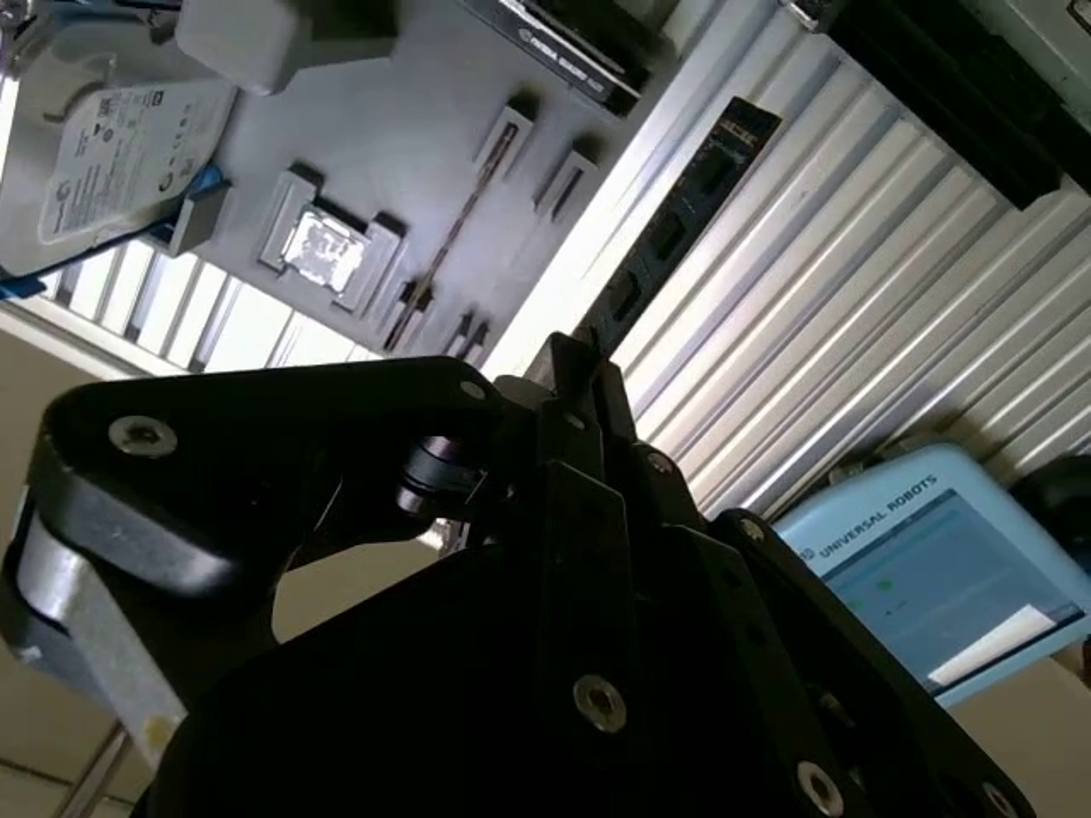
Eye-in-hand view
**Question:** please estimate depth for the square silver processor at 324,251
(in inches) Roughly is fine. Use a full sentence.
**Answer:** The depth of the square silver processor at 324,251 is 14 inches.

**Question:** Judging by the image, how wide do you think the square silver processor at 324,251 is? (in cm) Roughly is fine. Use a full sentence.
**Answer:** The breadth of the square silver processor at 324,251 is about 4 centimeters.

